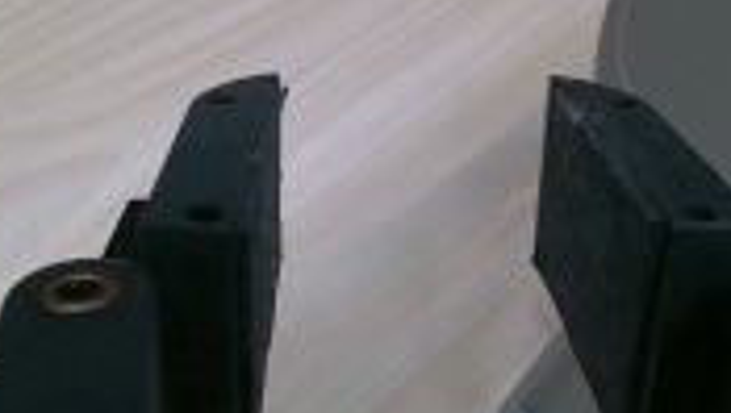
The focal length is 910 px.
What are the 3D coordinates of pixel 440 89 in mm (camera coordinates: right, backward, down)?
(24, -290, -38)

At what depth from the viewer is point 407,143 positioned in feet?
0.909

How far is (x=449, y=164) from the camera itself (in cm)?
27.5

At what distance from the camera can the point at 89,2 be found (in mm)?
292

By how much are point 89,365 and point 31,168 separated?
0.203 m

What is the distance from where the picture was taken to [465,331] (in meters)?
0.247

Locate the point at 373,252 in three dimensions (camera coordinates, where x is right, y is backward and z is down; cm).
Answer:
(0.2, -25.6, 1.3)

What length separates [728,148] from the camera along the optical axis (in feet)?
0.451

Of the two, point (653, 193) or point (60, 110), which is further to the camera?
point (60, 110)

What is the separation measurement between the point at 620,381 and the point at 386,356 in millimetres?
156

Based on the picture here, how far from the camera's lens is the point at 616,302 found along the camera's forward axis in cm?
8.9

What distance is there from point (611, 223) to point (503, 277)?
0.169 meters

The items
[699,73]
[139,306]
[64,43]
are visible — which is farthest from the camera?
[64,43]

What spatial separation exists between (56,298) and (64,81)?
213 millimetres

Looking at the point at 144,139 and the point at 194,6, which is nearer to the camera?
the point at 144,139

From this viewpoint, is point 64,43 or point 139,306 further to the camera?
point 64,43

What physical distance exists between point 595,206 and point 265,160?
35mm

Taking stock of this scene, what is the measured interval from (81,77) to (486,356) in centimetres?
14.7

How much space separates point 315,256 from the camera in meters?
0.253

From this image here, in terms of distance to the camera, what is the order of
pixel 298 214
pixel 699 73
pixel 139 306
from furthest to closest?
pixel 298 214
pixel 699 73
pixel 139 306

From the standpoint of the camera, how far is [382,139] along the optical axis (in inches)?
10.89

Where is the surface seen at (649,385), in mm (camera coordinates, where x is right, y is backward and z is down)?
(26, -84, 16)

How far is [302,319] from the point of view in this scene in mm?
243
